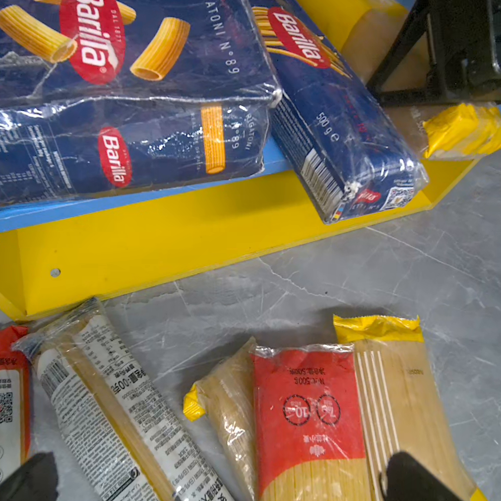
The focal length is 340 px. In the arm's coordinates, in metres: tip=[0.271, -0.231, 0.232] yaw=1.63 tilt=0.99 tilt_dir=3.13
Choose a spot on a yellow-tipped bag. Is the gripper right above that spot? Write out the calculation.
Yellow-tipped bag: pixel (226, 409)
Going straight down, the gripper lands at: (194, 483)
Offset right in the image ≈ 0.025 m
Offset up in the image ≈ 0.051 m
Image right, in the arm's axes = (cos(yaw), sin(yaw)) = (cos(1.63), sin(1.63)) = (-0.059, 0.998)
Image up, in the arm's axes = (-sin(yaw), cos(yaw)) = (-0.998, -0.059)
Move = offset right * image right + offset up * image up = 0.025 * (-0.059, 0.998) + 0.051 * (-0.998, -0.059) = (-0.052, 0.022) m
New position = tip + move = (0.271, -0.231) + (-0.052, 0.022) = (0.219, -0.209) m
Length of the move = sqrt((-0.052)^2 + 0.022^2) = 0.056 m
Lined up (within 0.02 m)? 0.056 >= 0.02, so no
